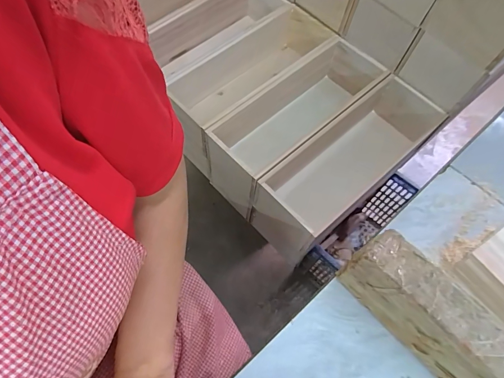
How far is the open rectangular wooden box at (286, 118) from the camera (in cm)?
64.4
